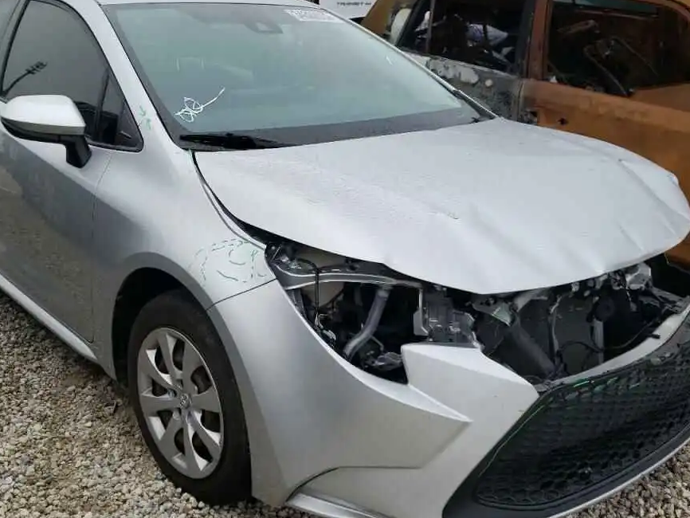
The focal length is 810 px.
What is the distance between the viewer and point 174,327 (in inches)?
95.5

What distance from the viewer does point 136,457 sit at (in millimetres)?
2820

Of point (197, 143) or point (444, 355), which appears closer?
point (444, 355)

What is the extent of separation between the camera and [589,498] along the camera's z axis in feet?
7.30

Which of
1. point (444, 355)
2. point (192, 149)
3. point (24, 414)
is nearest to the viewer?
point (444, 355)

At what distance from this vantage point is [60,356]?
138 inches

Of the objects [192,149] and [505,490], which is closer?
[505,490]

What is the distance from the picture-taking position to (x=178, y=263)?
7.70 ft

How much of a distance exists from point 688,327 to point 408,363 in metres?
0.99

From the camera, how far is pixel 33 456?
9.24ft

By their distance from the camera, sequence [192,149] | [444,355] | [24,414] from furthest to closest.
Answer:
[24,414], [192,149], [444,355]

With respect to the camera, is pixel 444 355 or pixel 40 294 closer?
pixel 444 355

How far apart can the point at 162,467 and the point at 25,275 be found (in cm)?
113

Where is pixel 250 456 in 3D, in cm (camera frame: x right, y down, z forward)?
(-27, 56, 229)

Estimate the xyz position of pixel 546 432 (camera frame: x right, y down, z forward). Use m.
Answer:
(0.51, 0.44, 2.09)

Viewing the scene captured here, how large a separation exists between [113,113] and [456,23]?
3.19m

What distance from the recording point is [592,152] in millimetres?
2906

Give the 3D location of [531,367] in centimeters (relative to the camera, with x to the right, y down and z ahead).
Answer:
(51, 30, 229)

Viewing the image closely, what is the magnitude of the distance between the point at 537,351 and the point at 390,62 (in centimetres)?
164

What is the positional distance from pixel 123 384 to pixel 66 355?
783 mm

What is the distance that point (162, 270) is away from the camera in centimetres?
243

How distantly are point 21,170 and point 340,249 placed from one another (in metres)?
1.64

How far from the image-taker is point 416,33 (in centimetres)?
542
